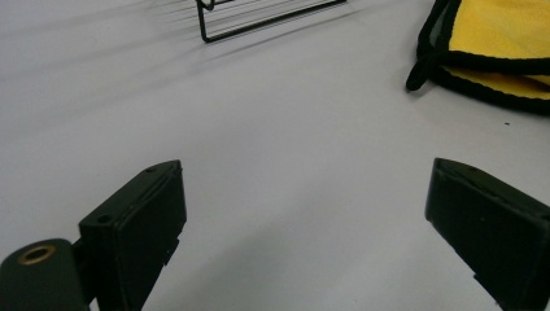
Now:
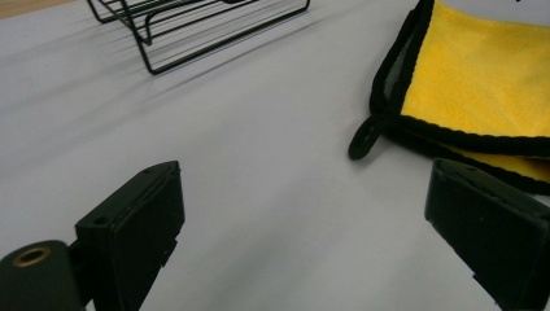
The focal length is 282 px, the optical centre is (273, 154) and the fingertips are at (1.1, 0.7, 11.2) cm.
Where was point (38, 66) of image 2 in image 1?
[101, 28]
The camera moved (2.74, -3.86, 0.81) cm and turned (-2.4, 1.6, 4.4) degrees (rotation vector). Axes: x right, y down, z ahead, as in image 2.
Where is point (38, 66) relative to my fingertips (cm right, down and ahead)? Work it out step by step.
Match in image 1: (101, 28)
Lens distortion: small
Without the rotation = (101, 28) rotated by (2.4, -1.6, -4.4) degrees = (77, 26)
Parallax in y = 26 - 66 = -40 px
Pixels from centre = 26 - 154 = -128 px
Depth = (focal length * move down - pixels from centre * move ahead) / parallax = (282 * (-3.86) - (-128) * 0.81) / (-40) = (-1088.52 - (-103.68)) / (-40) = -984.84 / (-40) = 24.6 cm
Right of the camera ~ -20.8 cm
Down from the camera ~ -7.8 cm
Offset = (right, down, depth) - fingertips = (-20.8, -7.8, 24.6) - (1.1, 0.7, 11.2) = (-21.9, -8.5, 13.4) cm
Between the fingers? no
